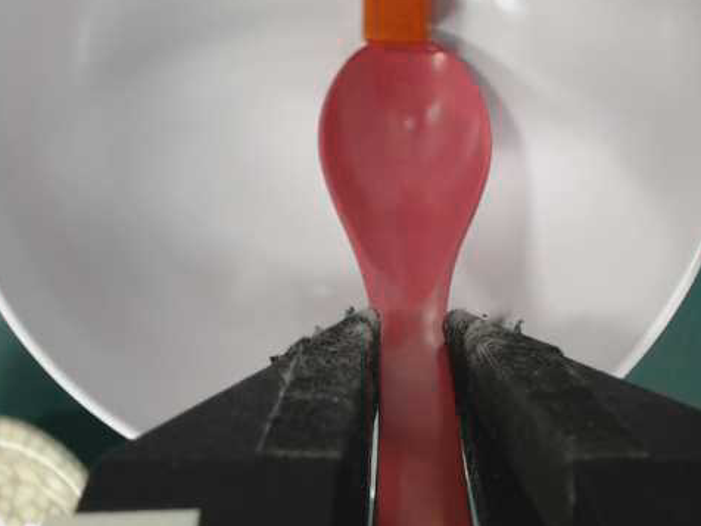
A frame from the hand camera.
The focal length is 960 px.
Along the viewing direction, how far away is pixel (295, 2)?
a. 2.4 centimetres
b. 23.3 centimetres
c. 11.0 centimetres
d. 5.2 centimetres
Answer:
b
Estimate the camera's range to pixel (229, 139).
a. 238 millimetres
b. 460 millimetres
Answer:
a
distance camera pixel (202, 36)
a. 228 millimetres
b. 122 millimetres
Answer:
a
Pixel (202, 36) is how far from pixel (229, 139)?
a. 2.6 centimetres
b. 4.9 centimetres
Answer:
a
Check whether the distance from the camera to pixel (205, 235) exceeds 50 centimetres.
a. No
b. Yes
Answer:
a
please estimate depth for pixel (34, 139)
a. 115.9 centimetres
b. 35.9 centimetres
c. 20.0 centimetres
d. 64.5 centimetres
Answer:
c
